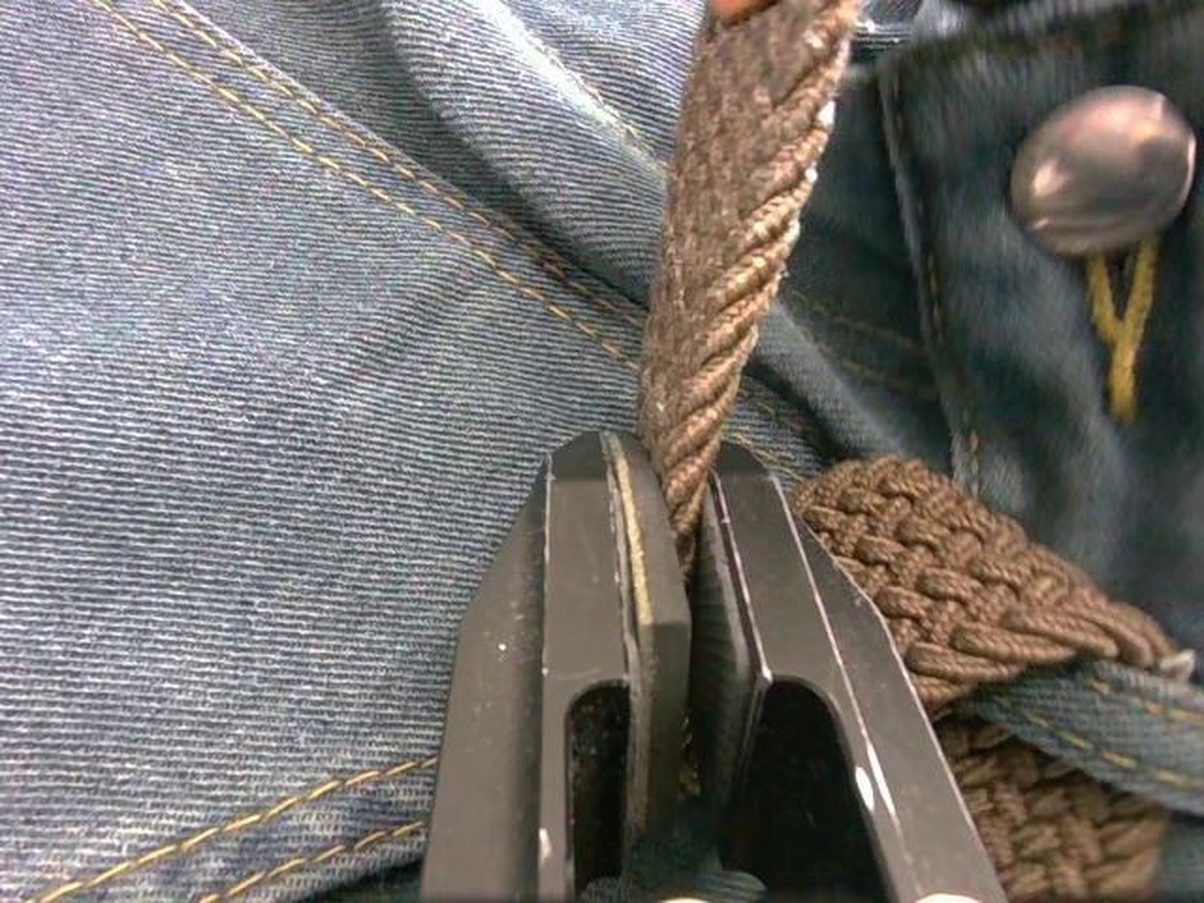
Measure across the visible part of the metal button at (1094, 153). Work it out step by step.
Physical span ≈ 1.8 cm
Endpoints: (1067, 104), (1140, 237)
Span in pixels = √((1140 - 1067)² + (237 - 104)²) = 152 px
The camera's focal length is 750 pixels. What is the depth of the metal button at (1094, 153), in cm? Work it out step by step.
Distance = focal length × physical span / span in pixels = 750 × 1.8 / 152 = 8.9 cm
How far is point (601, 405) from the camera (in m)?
0.106
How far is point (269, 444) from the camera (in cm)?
9.2
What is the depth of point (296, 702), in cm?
8.5
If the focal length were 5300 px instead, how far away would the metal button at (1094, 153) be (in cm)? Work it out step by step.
Distance = focal length × physical span / span in pixels = 5300 × 1.8 / 152 = 62.8 cm
